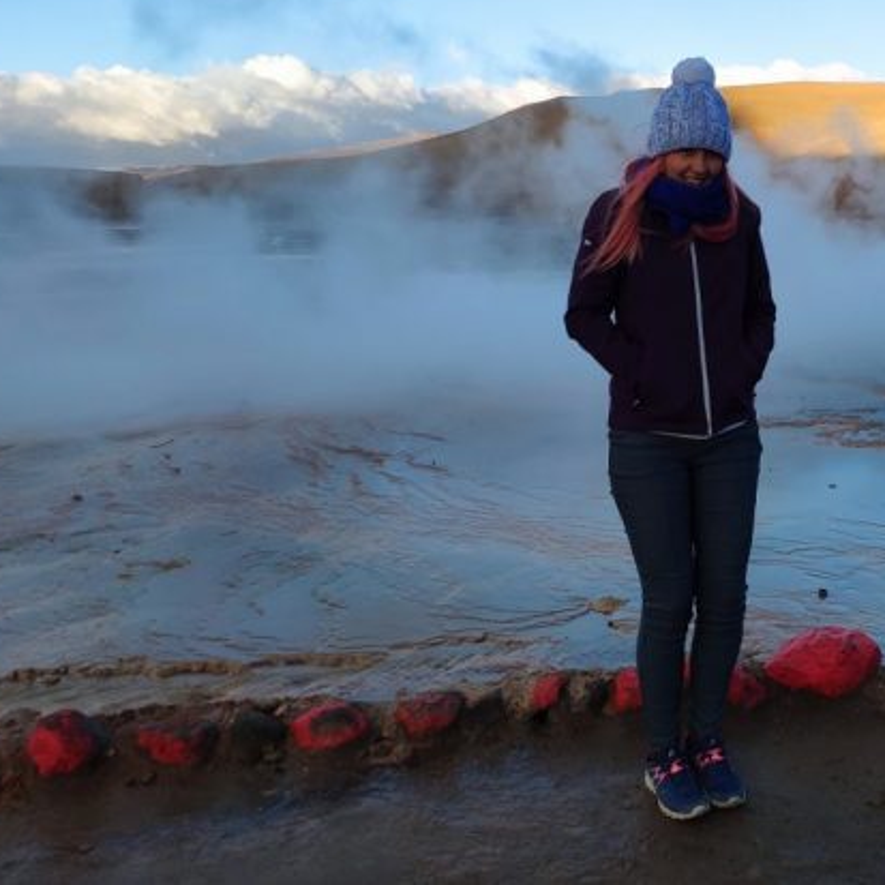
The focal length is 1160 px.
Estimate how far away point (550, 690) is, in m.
3.133
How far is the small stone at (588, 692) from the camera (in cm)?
314.5
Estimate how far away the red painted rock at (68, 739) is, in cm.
282.0
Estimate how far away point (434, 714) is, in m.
3.031
